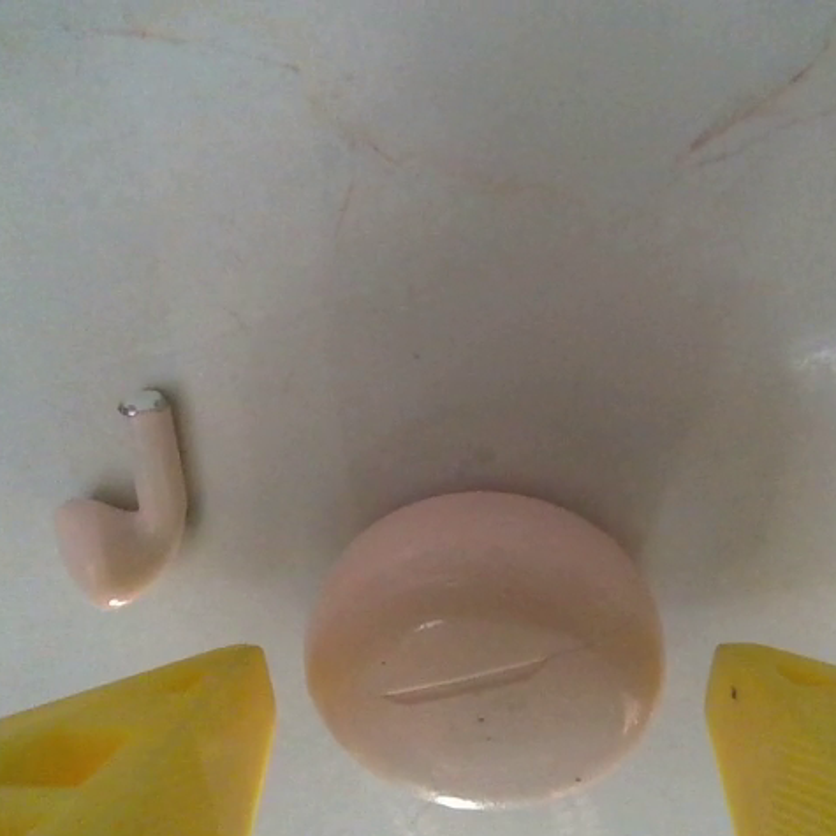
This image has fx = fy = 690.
Jaw opening for the pale pink charging case at x=483, y=650? I need it in millimetres.
47
What's the z-distance of the pale pink earbud at x=115, y=550 from the camera? I need it in millimetres.
97
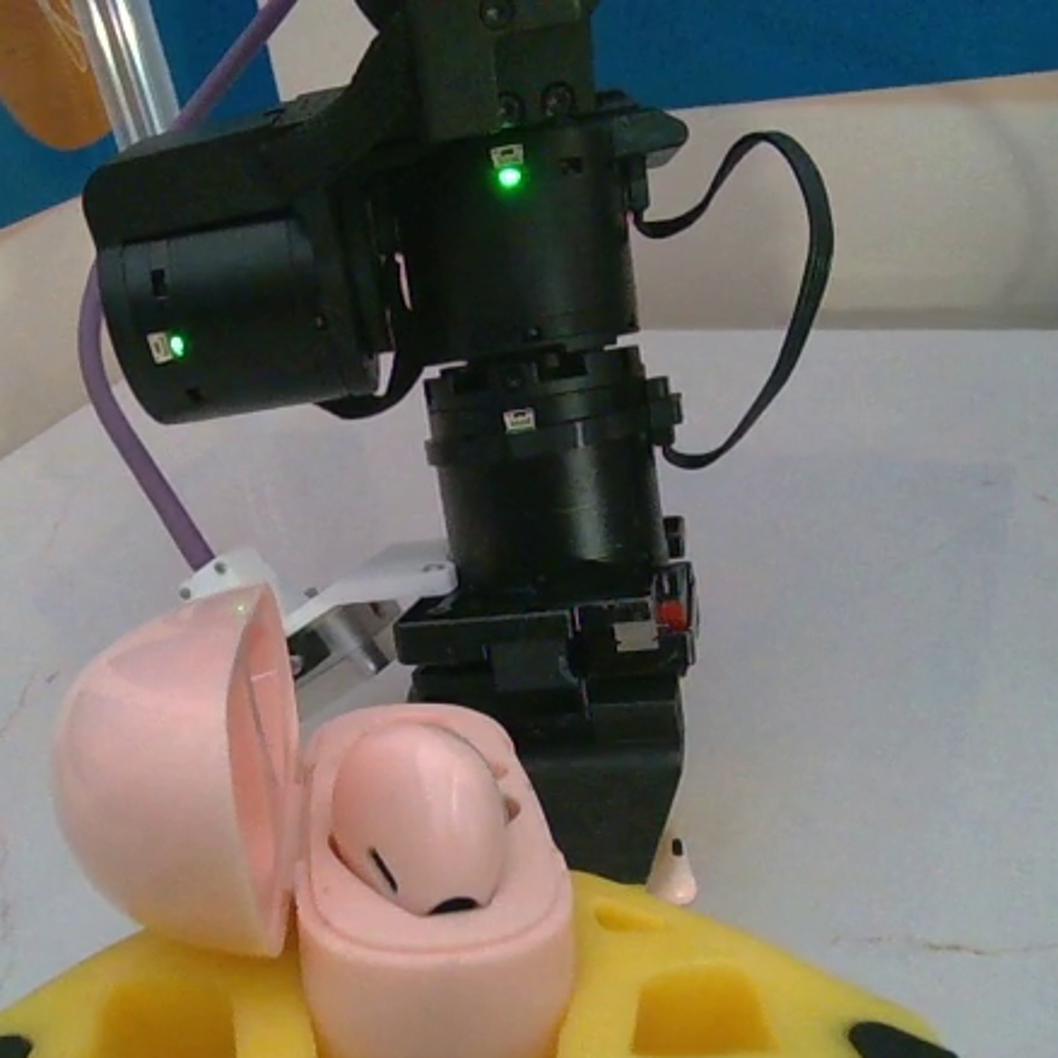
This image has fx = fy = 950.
Jaw opening for the pale pink earbud at x=420, y=813? I need it in millimetres.
13
What's the z-distance of the pale pink charging case at x=191, y=801 from the camera? I need it in millimetres.
65
